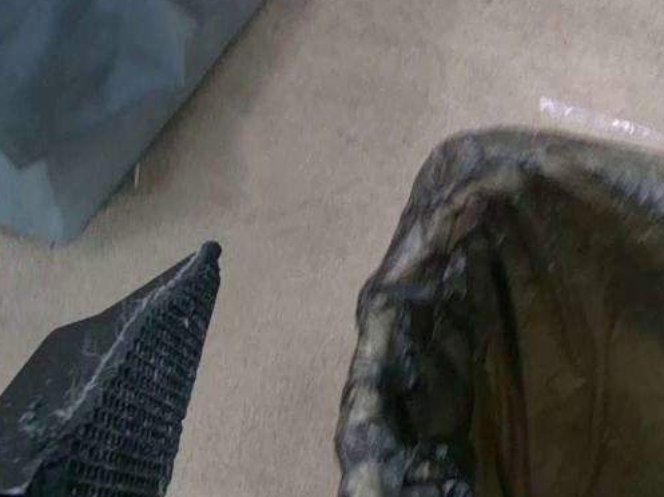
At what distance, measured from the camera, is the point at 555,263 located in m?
0.29

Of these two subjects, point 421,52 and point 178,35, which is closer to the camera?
point 178,35

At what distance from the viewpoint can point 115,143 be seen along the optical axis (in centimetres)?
62.2

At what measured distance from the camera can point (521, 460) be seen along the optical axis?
359 mm

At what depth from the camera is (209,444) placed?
0.50 m

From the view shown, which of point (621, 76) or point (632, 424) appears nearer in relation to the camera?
point (632, 424)

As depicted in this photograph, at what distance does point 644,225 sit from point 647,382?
3.40 inches

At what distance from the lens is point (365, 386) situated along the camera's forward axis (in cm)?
20.5

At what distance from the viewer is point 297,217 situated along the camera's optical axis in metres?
0.64

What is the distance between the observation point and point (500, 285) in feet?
0.93

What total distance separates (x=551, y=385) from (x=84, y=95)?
14.58 inches

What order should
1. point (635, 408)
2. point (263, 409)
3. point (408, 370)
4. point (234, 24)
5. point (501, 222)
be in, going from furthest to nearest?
point (234, 24) → point (263, 409) → point (635, 408) → point (501, 222) → point (408, 370)

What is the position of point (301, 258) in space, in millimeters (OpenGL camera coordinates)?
(-26, -7, -608)

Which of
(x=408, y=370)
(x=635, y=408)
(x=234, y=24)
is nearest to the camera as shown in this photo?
(x=408, y=370)

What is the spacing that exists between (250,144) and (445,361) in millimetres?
472

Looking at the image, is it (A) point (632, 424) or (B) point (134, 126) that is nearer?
(A) point (632, 424)

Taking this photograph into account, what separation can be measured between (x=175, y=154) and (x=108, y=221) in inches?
3.57

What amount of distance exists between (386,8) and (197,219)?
0.39m

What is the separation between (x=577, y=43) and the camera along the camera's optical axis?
2.745 ft

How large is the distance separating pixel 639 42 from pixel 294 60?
47.4 centimetres

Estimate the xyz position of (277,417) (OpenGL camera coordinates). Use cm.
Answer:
(-3.9, -9.6, -51.1)

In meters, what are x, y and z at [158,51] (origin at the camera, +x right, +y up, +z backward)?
(-0.132, 0.115, -0.523)

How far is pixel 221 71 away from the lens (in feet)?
2.57
